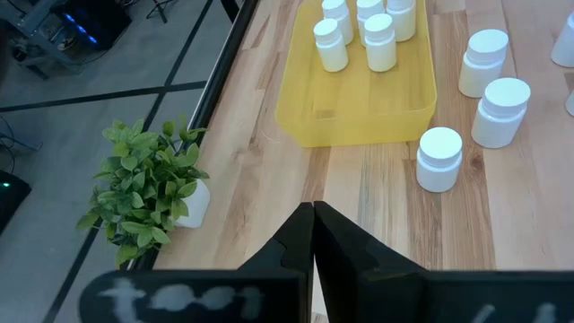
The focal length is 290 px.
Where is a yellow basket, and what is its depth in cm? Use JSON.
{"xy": [355, 106], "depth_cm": 41.3}
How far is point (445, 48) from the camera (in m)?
0.408
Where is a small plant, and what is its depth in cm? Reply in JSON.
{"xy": [150, 173], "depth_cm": 32.0}
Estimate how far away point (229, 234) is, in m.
0.381
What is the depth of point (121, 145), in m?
0.308
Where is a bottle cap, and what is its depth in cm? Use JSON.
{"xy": [489, 40], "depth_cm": 30.5}
